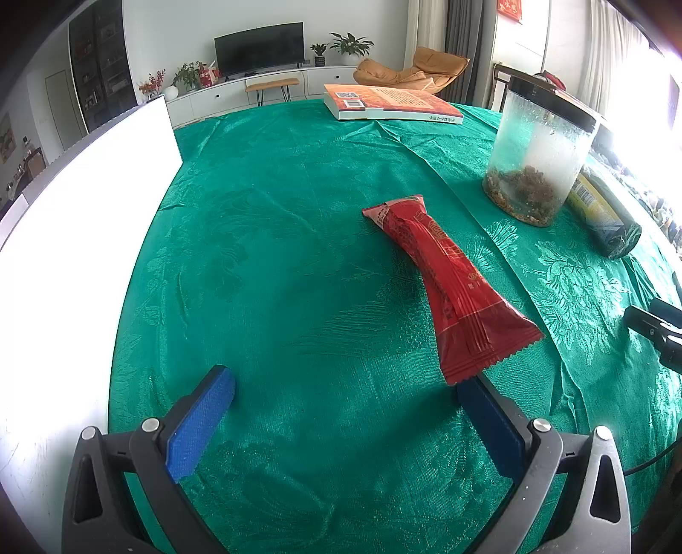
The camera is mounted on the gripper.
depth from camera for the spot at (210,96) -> 175.8 cm
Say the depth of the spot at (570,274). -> 15.0 cm
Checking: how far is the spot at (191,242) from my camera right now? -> 16.6 cm
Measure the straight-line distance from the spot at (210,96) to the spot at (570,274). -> 288.2 cm
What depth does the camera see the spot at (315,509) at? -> 7.8 cm
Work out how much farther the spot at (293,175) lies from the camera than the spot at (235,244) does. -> 5.2 cm
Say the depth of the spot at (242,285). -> 14.2 cm
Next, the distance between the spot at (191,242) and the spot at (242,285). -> 6.7 cm
